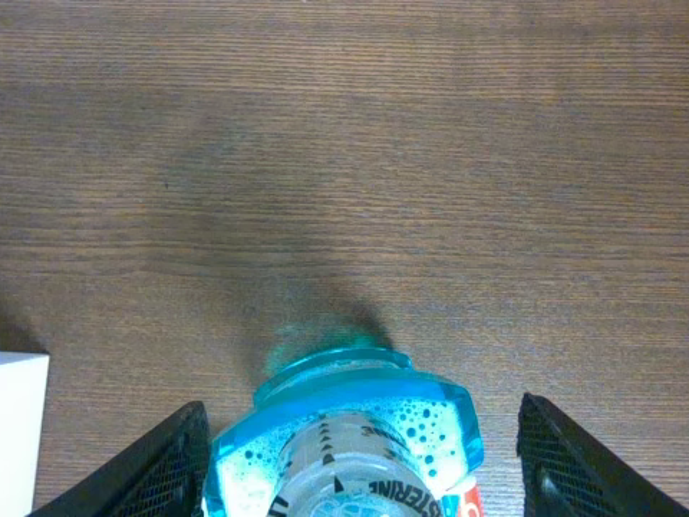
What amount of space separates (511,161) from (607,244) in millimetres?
73

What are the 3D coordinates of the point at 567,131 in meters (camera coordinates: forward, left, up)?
(0.269, -0.130, 0.074)

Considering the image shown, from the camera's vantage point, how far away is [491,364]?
25.4 centimetres

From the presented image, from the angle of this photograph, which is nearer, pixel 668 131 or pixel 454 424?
pixel 454 424

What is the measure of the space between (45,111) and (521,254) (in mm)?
278

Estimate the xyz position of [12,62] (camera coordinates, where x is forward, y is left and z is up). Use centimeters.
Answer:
(26.0, 18.7, 11.0)

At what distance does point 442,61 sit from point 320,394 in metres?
0.220

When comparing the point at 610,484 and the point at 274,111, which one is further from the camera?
the point at 274,111

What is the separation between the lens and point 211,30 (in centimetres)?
26.7

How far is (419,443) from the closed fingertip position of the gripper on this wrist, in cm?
3.4

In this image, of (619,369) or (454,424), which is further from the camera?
(619,369)

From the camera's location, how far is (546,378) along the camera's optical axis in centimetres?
25.5

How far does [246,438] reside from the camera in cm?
11.9

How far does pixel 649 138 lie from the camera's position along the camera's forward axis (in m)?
0.271

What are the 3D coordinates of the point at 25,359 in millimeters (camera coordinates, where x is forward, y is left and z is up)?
(227, 156, -49)

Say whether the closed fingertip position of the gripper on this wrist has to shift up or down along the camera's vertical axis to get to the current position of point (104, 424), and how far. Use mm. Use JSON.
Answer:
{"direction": "down", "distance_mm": 52}

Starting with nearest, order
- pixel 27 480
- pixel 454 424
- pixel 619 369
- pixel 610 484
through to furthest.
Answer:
pixel 610 484 → pixel 454 424 → pixel 27 480 → pixel 619 369

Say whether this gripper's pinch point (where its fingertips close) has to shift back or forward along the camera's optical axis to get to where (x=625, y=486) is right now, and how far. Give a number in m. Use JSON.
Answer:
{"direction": "back", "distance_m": 0.033}

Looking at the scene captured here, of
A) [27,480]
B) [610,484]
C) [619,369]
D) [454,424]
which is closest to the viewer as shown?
[610,484]

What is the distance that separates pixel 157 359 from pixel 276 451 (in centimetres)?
15.4

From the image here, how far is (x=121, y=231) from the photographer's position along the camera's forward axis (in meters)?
0.253

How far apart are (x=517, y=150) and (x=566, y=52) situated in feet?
0.226

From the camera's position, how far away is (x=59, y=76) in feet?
0.854

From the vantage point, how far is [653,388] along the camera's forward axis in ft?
0.843

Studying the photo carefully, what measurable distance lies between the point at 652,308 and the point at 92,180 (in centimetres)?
32.1

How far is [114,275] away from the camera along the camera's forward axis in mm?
251

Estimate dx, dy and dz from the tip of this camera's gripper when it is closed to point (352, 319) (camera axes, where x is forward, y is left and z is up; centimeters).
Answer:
(15.9, -0.4, 0.2)
